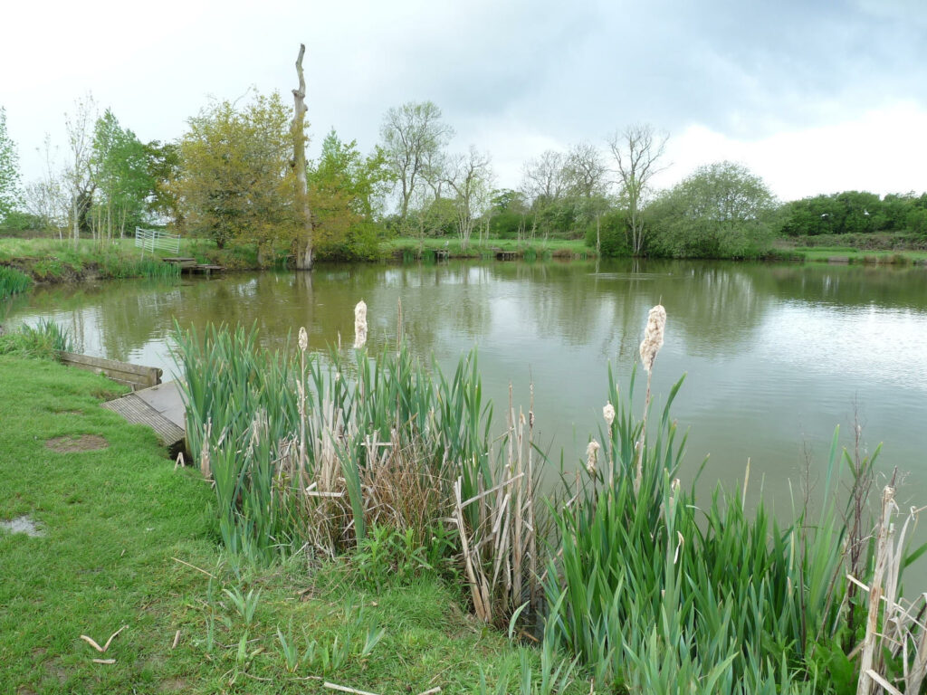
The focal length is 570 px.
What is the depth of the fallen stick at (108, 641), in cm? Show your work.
Edge pixels: (79, 637), (128, 625)
Actual span ≈ 19.4 cm
Span in the image = √((128 - 79)² + (637 - 625)²) = 50 px
Distance = focal length · actual span / span in the image = 570 · 19.4 / 50 = 221.2 cm
